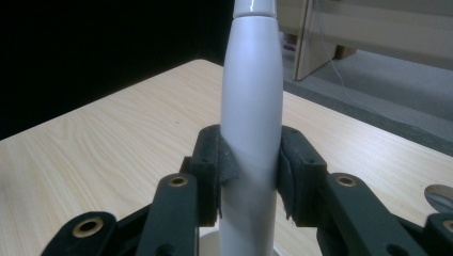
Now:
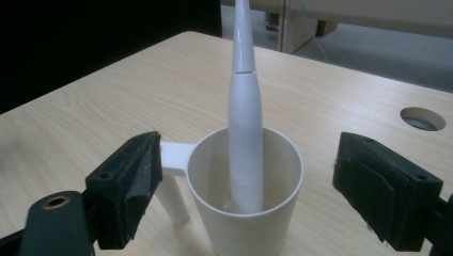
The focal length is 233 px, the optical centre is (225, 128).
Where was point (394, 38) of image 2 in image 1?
[416, 67]
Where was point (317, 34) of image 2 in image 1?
[335, 57]
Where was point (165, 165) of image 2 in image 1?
out of view
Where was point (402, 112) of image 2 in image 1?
[427, 189]
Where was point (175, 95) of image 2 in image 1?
[176, 138]
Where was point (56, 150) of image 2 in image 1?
[41, 195]
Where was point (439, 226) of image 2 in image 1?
on the gripper
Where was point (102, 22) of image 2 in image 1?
[113, 46]
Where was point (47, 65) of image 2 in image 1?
[53, 88]
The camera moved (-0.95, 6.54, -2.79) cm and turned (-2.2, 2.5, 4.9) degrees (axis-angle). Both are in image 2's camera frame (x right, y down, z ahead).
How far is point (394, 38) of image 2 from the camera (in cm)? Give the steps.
Same point in image 1: (416, 67)
Lens distortion: small
Corrected for the turn = (416, 67) rotated by (2.2, -2.5, -4.9) degrees = (396, 44)
Parallax in y = 44 - 38 = 6 px, too small to triangulate
Depth: about 199.2 cm
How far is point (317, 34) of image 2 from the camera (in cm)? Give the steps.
Same point in image 1: (335, 57)
Lens distortion: small
Corrected for the turn = (335, 57) rotated by (2.2, -2.5, -4.9) degrees = (317, 40)
Parallax in y = 40 - 34 = 6 px, too small to triangulate
Depth: about 214.9 cm
